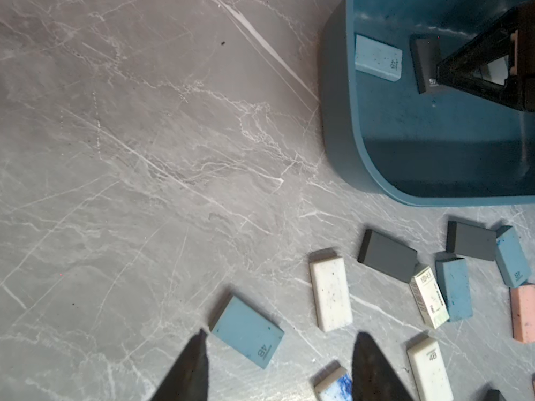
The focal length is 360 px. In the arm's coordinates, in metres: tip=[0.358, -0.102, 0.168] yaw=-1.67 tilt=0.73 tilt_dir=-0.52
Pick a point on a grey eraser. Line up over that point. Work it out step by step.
Grey eraser: at (423, 64)
Spot straight below the gripper: (203, 274)
Error right in the picture ≈ 0.176 m
Error up in the picture ≈ 0.156 m
Picture right, in the arm's axes = (cos(yaw), sin(yaw)) = (cos(-1.67), sin(-1.67)) = (-0.099, -0.995)
Picture up, in the arm's axes = (-sin(yaw), cos(yaw)) = (0.995, -0.099)
Move = error right × picture right + error up × picture up = 0.176 × (-0.099, -0.995) + 0.156 × (0.995, -0.099) = (0.138, -0.191) m
Target = tip + move = (0.358, -0.102) + (0.138, -0.191) = (0.496, -0.293) m
Distance to move = √(0.138² + (-0.191)²) = 0.236 m
Already lined up (within 0.02 m)? 0.236 ≥ 0.02, so no
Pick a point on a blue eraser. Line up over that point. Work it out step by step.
Blue eraser: at (247, 333)
Spot straight below the gripper: (203, 274)
Error right in the picture ≈ 0.028 m
Error up in the picture ≈ -0.034 m
Picture right, in the arm's axes = (cos(yaw), sin(yaw)) = (cos(-1.67), sin(-1.67)) = (-0.099, -0.995)
Picture up, in the arm's axes = (-sin(yaw), cos(yaw)) = (0.995, -0.099)
Move = error right × picture right + error up × picture up = 0.028 × (-0.099, -0.995) + (-0.034) × (0.995, -0.099) = (-0.037, -0.024) m
Target = tip + move = (0.358, -0.102) + (-0.037, -0.024) = (0.321, -0.126) m
Distance to move = √((-0.037)² + (-0.024)²) = 0.044 m
Already lined up (within 0.02 m)? 0.044 ≥ 0.02, so no
